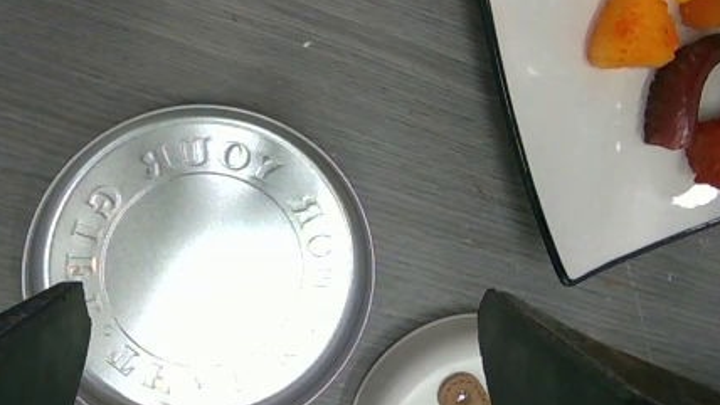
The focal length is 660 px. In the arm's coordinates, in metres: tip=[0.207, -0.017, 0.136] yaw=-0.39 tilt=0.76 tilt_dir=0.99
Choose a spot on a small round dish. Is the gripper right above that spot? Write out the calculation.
Small round dish: at (211, 231)
Where the gripper would land: (229, 223)
Error right in the picture ~ -0.007 m
Error up in the picture ~ -0.003 m
Picture right, in the arm's axes = (cos(yaw), sin(yaw)) = (cos(-0.39), sin(-0.39)) = (0.925, -0.380)
Picture up, in the arm's axes = (-sin(yaw), cos(yaw)) = (0.380, 0.925)
Move = error right * picture right + error up * picture up = -0.007 * (0.925, -0.380) + (-0.003) * (0.380, 0.925) = (-0.008, 0.000) m
Target = tip + move = (0.207, -0.017) + (-0.008, 0.000) = (0.199, -0.017) m
Distance to move = sqrt((-0.008)**2 + 0.000**2) = 0.008 m
Lined up (within 0.02 m)? 0.008 < 0.02, so yes
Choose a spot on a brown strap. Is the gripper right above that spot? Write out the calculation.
Brown strap: at (465, 399)
Where the gripper would land: (229, 223)
Error right in the picture ~ 0.095 m
Error up in the picture ~ -0.071 m
Picture right, in the arm's axes = (cos(yaw), sin(yaw)) = (cos(-0.39), sin(-0.39)) = (0.925, -0.380)
Picture up, in the arm's axes = (-sin(yaw), cos(yaw)) = (0.380, 0.925)
Move = error right * picture right + error up * picture up = 0.095 * (0.925, -0.380) + (-0.071) * (0.380, 0.925) = (0.061, -0.102) m
Target = tip + move = (0.207, -0.017) + (0.061, -0.102) = (0.268, -0.119) m
Distance to move = sqrt(0.061**2 + (-0.102)**2) = 0.119 m
Lined up (within 0.02 m)? 0.119 >= 0.02, so no
